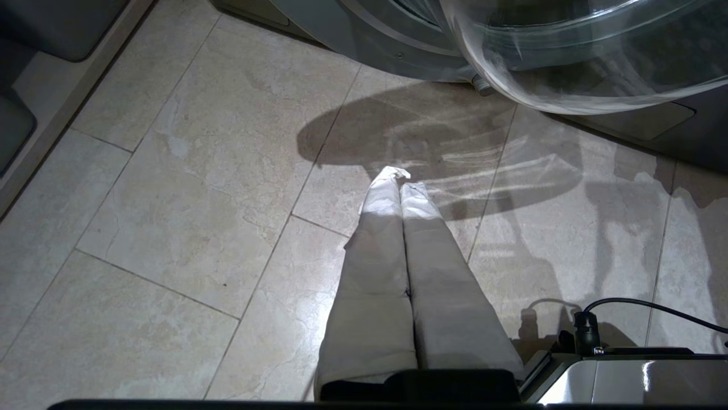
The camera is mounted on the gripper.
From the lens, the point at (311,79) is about 76.9cm away.
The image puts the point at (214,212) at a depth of 68.8cm.
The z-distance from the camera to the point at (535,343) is 63.8cm.
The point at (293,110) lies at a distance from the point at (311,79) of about 8.0cm.
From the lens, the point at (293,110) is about 74.9cm away.
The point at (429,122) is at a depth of 75.0cm.
